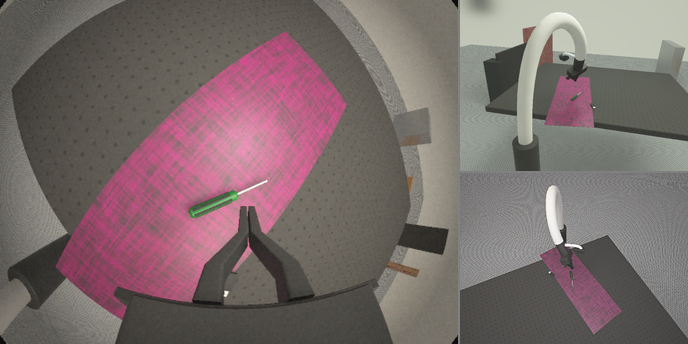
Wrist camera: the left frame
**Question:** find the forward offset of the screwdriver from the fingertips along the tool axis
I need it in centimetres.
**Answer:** The screwdriver is 7.3 cm ahead.

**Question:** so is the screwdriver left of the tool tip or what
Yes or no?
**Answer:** yes

